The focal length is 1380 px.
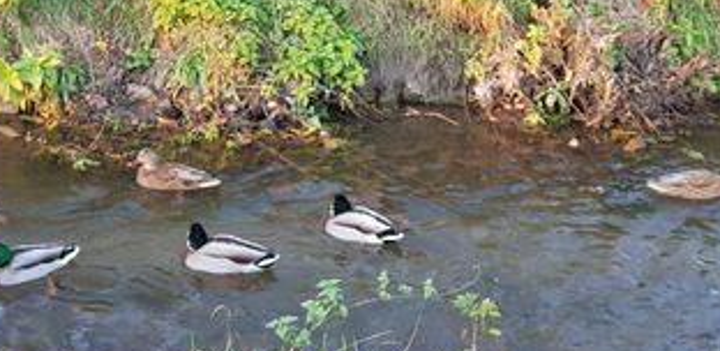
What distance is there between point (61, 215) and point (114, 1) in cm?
268

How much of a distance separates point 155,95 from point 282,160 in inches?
59.4

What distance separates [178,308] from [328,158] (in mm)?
2940

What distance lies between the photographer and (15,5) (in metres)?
12.3

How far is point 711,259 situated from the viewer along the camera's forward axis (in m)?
9.89

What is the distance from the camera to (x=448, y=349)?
8499 mm

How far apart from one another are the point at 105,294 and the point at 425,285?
2189mm

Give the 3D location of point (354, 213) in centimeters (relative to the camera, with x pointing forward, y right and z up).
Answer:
(1020, -4, -28)

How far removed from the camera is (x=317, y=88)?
12.3 m

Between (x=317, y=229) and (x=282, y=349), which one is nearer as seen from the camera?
(x=282, y=349)

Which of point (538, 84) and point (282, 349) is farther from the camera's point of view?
point (538, 84)

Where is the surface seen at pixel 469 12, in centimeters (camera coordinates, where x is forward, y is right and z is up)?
(1280, 100, 149)

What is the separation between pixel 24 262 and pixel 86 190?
1.72 meters

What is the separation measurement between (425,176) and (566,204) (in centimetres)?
126

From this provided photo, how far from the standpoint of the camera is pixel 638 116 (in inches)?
489

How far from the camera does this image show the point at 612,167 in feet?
37.9

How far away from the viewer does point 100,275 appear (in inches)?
381

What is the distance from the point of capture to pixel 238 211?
35.5 feet

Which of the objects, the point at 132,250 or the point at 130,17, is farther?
the point at 130,17

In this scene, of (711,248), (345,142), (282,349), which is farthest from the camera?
(345,142)

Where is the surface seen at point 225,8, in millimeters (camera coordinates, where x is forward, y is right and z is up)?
(12204, -1186, 1467)

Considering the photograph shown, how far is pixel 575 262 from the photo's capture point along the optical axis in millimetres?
9812

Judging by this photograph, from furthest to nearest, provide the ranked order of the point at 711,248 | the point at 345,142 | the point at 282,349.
the point at 345,142 → the point at 711,248 → the point at 282,349
